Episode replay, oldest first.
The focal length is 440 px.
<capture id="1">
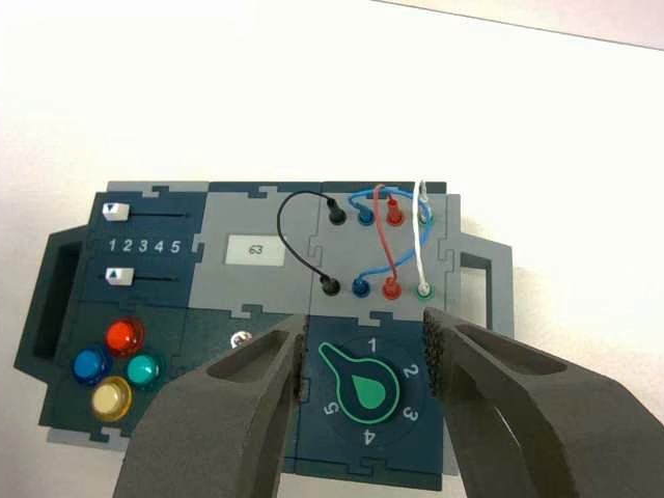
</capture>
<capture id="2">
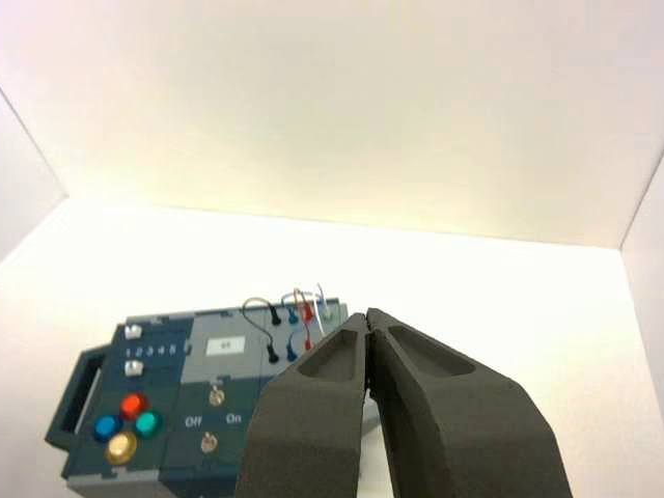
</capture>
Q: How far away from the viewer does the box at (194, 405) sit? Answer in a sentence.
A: The range from the camera to the box at (194, 405) is 20.3 in.
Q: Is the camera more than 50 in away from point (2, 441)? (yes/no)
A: no
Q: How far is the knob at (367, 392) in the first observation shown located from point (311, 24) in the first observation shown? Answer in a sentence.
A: The distance of the knob at (367, 392) in the first observation shown from point (311, 24) in the first observation shown is about 17.0 in.
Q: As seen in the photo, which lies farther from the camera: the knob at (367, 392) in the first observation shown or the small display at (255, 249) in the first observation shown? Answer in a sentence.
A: Comparing the knob at (367, 392) in the first observation shown with the small display at (255, 249) in the first observation shown, the object at greater depth is the small display.
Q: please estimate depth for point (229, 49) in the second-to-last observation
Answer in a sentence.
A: Point (229, 49) in the second-to-last observation has a depth from the camera of 20.9 in.
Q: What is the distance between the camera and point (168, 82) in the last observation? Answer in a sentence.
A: The distance from the camera to point (168, 82) in the last observation comes out to 28.4 in.
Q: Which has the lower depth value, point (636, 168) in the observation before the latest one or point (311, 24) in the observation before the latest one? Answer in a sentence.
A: Of point (636, 168) in the observation before the latest one and point (311, 24) in the observation before the latest one, the shallower in depth is point (636, 168) in the observation before the latest one.
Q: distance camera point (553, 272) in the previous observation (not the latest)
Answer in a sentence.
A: The distance between the lens and point (553, 272) in the previous observation (not the latest) is 15.3 in.
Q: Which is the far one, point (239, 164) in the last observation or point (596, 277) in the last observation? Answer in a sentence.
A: Between point (239, 164) in the last observation and point (596, 277) in the last observation, the one lying at greater depth is point (239, 164) in the last observation.
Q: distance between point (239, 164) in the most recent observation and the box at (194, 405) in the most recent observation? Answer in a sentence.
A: A string stretched from point (239, 164) in the most recent observation to the box at (194, 405) in the most recent observation would measure 17.4 in.
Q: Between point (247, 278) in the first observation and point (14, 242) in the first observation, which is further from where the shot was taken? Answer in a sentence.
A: Of point (14, 242) in the first observation and point (247, 278) in the first observation, the one with the larger depth is point (14, 242) in the first observation.
